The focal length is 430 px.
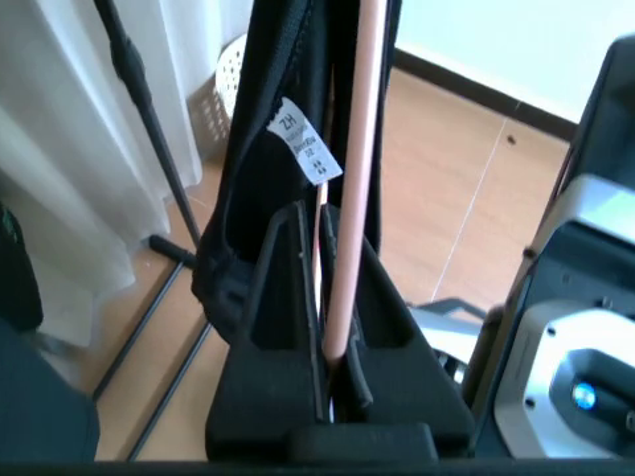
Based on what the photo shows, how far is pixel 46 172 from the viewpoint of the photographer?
0.753 metres

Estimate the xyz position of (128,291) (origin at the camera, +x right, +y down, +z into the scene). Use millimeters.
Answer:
(-546, 155, 1201)

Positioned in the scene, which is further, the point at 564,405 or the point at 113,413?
the point at 113,413

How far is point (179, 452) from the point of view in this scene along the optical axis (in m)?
1.056

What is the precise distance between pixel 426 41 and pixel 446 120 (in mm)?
279

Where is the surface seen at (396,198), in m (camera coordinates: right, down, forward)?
(0.248, -0.125, 1.405)

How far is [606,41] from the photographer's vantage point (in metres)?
1.275

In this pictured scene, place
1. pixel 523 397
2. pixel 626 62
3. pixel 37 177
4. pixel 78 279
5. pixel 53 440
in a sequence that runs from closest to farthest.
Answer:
pixel 523 397 < pixel 53 440 < pixel 626 62 < pixel 37 177 < pixel 78 279

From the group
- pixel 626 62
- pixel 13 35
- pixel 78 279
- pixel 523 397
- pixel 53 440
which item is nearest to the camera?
pixel 523 397

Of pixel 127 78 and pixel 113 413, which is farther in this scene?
pixel 113 413

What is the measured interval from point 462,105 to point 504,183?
0.333 meters

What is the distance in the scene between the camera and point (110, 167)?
874 mm

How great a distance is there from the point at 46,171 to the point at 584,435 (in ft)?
2.819

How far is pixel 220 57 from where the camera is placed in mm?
1158

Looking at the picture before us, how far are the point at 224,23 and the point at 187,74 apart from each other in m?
0.176

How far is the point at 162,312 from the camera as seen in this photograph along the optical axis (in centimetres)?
118.9

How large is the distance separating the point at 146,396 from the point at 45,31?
89.4cm

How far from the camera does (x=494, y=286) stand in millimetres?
1320

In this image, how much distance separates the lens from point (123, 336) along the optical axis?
115.3 centimetres

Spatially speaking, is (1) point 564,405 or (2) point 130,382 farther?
(2) point 130,382

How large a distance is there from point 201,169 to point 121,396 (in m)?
0.685

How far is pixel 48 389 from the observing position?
0.417m

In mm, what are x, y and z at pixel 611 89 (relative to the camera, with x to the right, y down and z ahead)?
(295, -150, 456)
